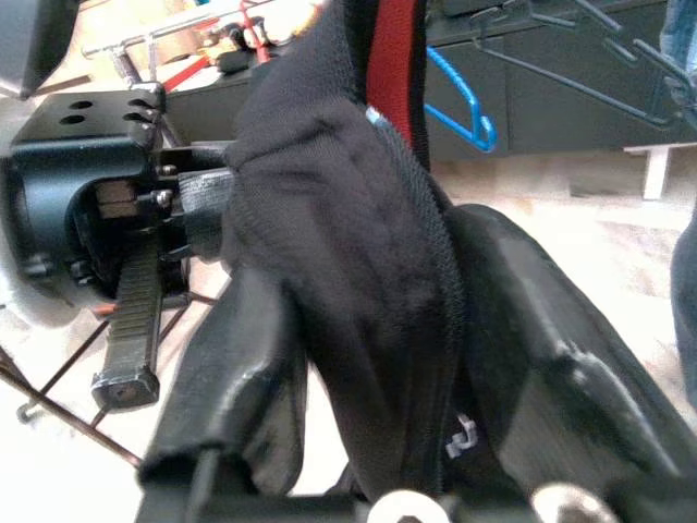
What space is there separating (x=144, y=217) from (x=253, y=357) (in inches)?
3.11

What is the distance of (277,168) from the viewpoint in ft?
0.256

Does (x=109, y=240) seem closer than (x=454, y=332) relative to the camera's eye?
No

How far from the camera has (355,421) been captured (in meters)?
0.086

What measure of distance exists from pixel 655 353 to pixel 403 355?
1051mm

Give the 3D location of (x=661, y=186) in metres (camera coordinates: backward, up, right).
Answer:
(-1.095, 0.155, 0.803)

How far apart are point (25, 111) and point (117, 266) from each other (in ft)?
0.148

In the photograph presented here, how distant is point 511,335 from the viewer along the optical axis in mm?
63

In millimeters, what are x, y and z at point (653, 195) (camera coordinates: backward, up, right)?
(-1115, 136, 798)

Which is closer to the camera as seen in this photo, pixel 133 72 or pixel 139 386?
pixel 139 386

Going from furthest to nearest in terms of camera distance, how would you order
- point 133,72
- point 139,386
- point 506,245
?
1. point 133,72
2. point 139,386
3. point 506,245

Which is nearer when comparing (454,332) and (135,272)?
(454,332)

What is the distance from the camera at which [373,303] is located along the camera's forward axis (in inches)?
2.82

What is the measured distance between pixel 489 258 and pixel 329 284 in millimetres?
26

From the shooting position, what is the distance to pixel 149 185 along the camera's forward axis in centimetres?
11.9

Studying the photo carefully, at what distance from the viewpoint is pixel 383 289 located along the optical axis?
7.1 centimetres

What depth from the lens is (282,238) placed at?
0.075 m

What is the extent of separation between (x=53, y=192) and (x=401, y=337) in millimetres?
88

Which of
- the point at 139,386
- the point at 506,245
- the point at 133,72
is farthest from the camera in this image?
the point at 133,72

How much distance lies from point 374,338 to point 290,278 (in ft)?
0.057

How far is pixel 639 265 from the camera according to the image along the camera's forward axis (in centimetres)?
101.4

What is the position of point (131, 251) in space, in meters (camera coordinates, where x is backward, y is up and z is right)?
(-0.124, -0.001, -0.060)

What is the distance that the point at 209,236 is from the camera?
13.1cm
